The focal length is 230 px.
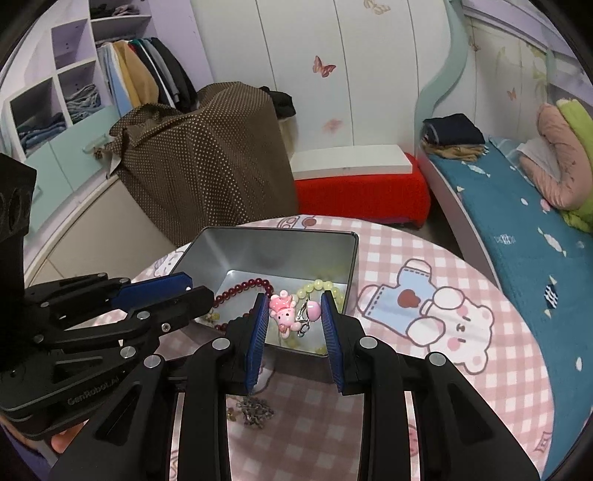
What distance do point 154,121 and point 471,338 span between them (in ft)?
3.392

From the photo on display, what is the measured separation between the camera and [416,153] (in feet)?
3.831

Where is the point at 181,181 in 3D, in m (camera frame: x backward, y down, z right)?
(-0.676, -0.216, -0.367)

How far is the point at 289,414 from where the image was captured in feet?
0.451

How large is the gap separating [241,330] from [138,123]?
103.6cm

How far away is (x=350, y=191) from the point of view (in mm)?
1073

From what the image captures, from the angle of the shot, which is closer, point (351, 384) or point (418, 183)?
point (351, 384)

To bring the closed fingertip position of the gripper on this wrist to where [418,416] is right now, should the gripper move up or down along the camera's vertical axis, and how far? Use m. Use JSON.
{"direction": "down", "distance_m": 0.022}

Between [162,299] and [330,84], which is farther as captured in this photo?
[330,84]

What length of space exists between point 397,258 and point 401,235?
3.6 cm

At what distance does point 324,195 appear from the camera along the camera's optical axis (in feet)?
3.649

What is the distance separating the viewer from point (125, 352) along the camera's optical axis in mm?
67

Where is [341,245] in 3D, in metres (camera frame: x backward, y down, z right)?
(-0.174, -0.001, 0.038)

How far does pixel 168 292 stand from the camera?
0.452 ft

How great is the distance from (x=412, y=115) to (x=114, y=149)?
4.842ft

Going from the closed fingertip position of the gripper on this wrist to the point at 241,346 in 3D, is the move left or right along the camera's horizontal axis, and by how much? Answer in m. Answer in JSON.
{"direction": "left", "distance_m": 0.020}

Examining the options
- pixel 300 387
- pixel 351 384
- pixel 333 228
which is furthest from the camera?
pixel 333 228

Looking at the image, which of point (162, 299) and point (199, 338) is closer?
point (162, 299)

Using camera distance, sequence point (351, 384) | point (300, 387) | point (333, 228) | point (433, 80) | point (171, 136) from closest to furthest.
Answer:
point (351, 384)
point (300, 387)
point (333, 228)
point (171, 136)
point (433, 80)

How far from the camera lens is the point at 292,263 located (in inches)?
8.25

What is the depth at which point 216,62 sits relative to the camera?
959 mm

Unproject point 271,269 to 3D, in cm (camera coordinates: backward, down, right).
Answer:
(-22.7, 2.3, -2.0)

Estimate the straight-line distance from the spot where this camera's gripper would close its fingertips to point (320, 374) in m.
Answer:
0.054

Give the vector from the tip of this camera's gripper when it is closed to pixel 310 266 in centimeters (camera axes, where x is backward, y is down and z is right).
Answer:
(-7.5, -1.9, 1.5)

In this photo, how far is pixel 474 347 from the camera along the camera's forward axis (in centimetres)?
13.2

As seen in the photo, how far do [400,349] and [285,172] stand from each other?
95.7 cm

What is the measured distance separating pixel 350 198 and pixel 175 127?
849 millimetres
